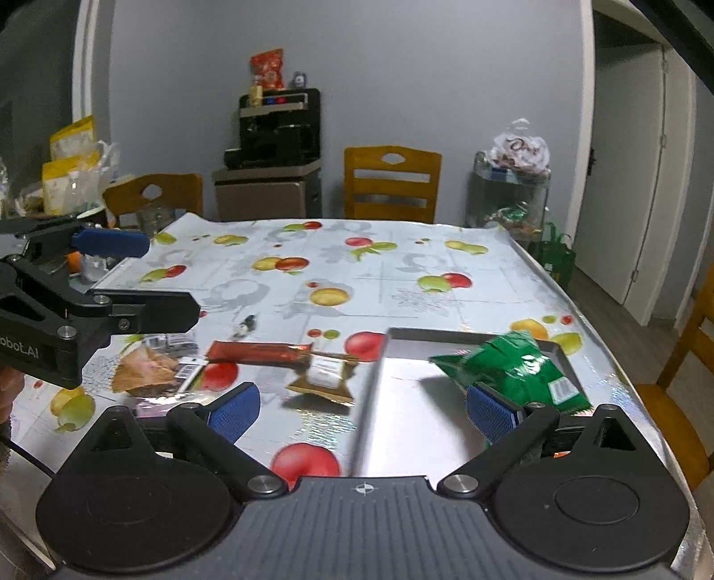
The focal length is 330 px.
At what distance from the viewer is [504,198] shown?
1.416 m

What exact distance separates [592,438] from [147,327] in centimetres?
15.8

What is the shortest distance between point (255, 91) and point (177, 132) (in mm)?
464

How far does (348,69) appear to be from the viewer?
1.270 metres

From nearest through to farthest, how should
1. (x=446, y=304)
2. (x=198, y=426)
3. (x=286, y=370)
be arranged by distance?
(x=198, y=426)
(x=286, y=370)
(x=446, y=304)

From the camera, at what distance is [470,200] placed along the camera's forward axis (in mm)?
1527

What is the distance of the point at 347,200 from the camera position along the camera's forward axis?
143.3cm

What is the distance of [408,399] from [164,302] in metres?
0.234

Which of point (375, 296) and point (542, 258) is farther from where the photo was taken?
point (542, 258)

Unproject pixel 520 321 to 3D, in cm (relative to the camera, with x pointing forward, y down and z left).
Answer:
(41.6, 2.2, -21.3)

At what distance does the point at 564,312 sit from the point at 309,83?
4.938 ft

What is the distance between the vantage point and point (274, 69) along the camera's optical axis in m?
1.263

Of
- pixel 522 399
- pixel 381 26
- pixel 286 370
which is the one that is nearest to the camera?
pixel 522 399

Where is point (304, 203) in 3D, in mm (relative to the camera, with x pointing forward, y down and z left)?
(1295, -415, 240)

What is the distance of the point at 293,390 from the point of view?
11.32 inches

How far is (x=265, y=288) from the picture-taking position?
1.612 feet

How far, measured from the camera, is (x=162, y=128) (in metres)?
1.201

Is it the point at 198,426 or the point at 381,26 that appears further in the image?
the point at 381,26

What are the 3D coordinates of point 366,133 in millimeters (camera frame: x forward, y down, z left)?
(1418, -810, -12)

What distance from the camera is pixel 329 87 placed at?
4.334ft

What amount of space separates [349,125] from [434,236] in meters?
1.009

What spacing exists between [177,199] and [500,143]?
127.1 cm
